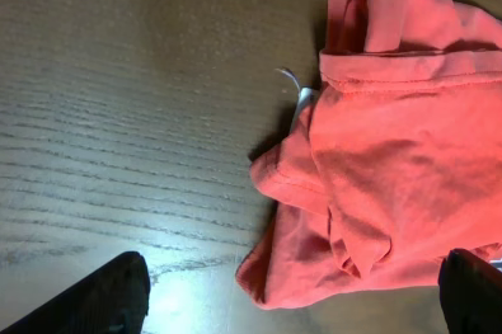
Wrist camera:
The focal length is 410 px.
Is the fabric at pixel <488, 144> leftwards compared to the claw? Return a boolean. False
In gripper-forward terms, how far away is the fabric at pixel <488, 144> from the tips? 6.1in
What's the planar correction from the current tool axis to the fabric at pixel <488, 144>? Right: 4.7in and down: 2.0in
